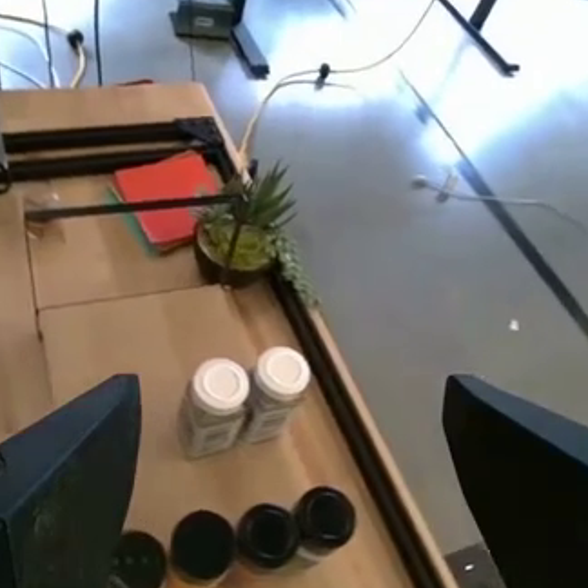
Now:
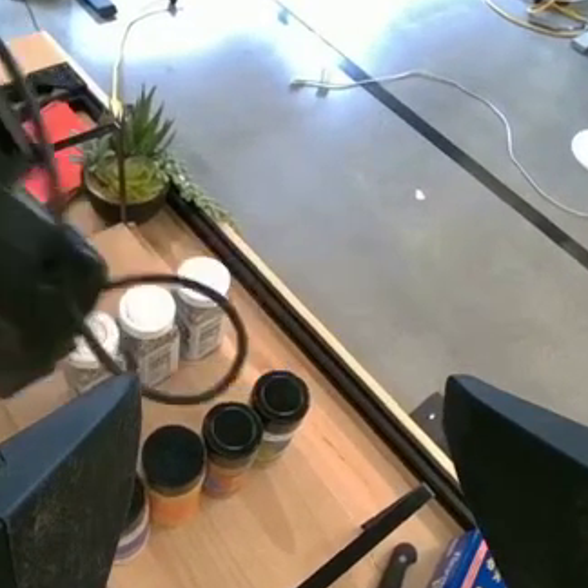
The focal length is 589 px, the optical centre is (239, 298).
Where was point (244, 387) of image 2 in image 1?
[291, 493]
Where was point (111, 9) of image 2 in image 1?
[264, 69]
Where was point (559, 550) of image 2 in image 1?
on the gripper
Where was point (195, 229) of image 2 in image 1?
[285, 309]
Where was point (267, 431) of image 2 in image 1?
[303, 546]
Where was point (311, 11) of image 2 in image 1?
[452, 117]
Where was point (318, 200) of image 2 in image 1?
[409, 301]
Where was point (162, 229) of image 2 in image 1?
[254, 300]
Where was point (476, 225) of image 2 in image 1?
[566, 374]
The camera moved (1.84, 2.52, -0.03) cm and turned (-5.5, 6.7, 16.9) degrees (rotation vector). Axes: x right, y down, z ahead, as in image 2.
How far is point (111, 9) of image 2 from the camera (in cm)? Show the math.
Same point in image 1: (264, 69)
Lens distortion: small
With the camera's turn undone = (264, 69) rotated by (5.5, -6.7, -16.9) degrees = (116, 13)
Parallax in x = 116 - 111 = 5 px, too small to triangulate
Estimated depth ≈ 237.6 cm
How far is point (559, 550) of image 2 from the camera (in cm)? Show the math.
Same point in image 1: it moves with the camera, so can't triangulate
Estimated depth ≈ 7.3 cm
